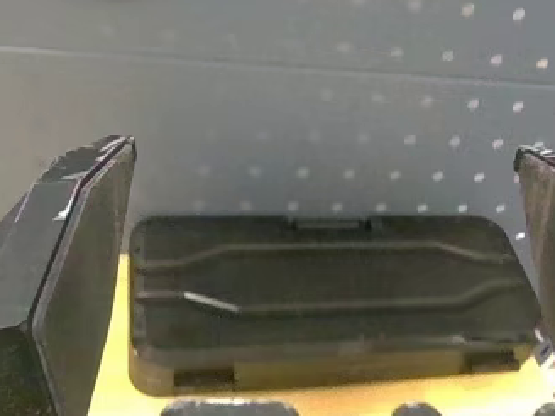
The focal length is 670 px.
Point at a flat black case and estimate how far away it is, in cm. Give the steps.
Location: (325, 300)
Edge pixels: (333, 219), (336, 383)
Apparent size = √((336 - 333)² + (383 - 219)²) = 164 px
True size ≈ 7.6 cm
Depth = focal length · true size / apparent size = 670 · 7.6 / 164 = 31.0 cm
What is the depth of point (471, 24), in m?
0.278
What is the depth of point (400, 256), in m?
0.321
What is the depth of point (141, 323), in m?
0.276
